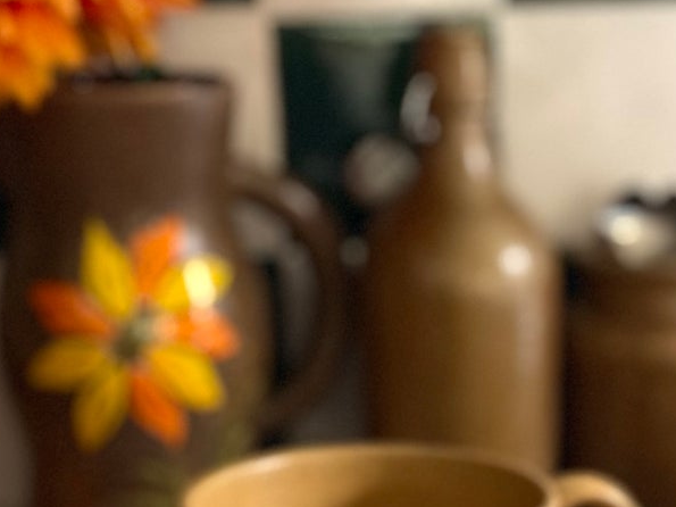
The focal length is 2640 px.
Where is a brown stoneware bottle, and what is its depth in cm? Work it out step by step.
Location: (462, 287)
Edge pixels: (444, 27), (475, 448)
Span in pixels = sqrt((475 - 444)**2 + (448 - 27)**2) = 422 px
True span ~ 15.4 cm
Distance = focal length * true span / span in pixels = 2640 * 15.4 / 422 = 96.3 cm
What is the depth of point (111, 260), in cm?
92.5
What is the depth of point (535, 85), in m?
1.056
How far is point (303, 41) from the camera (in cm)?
102.3
